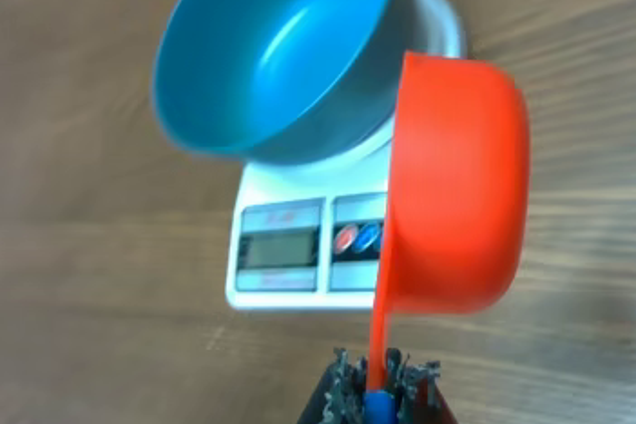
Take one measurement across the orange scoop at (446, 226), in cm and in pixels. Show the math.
True span ≈ 2.7 cm
Edge pixels: (387, 220), (522, 235)
Span in the image = √((522 - 387)² + (235 - 220)²) = 136 px
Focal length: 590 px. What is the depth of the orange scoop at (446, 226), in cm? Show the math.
Distance = focal length × true span / span in the image = 590 × 2.7 / 136 = 11.7 cm
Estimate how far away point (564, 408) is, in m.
0.26
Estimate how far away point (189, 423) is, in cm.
36.7
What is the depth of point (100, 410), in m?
0.41
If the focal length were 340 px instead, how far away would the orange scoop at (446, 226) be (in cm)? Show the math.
Distance = focal length × true span / span in the image = 340 × 2.7 / 136 = 6.8 cm
